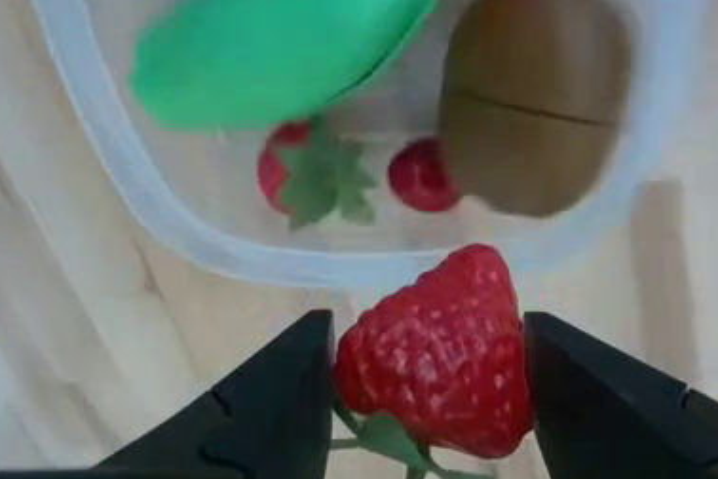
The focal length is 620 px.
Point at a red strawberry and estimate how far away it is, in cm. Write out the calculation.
Pixel: (418, 179)
Edges: (406, 145), (434, 211)
Size in the image = sqrt((434 - 406)^2 + (211 - 145)^2) = 72 px
True size ≈ 2.5 cm
Distance from the camera = focal length * true size / size in the image = 620 * 2.5 / 72 = 21.5 cm
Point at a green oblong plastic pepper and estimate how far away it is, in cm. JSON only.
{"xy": [297, 21], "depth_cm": 17.1}
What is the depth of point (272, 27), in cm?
17.4
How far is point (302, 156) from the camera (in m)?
0.205
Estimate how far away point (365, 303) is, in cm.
26.4
